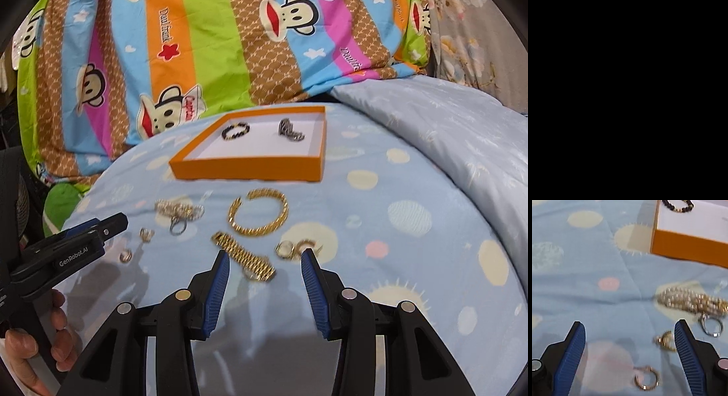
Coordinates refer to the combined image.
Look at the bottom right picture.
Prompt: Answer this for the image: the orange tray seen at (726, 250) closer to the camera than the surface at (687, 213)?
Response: yes

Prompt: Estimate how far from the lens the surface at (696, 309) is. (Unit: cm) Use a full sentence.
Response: The distance between the lens and the surface at (696, 309) is 17.8 centimetres.

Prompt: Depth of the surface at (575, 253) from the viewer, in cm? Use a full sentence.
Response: Measured from the camera, the surface at (575, 253) is 21.8 centimetres away.

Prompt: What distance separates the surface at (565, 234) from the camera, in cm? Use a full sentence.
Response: The surface at (565, 234) appears at a camera distance of 24.0 centimetres.

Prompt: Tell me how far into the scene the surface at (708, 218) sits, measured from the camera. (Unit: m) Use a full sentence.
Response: The surface at (708, 218) is at a depth of 0.303 metres.

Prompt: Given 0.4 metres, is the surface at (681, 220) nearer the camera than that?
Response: yes

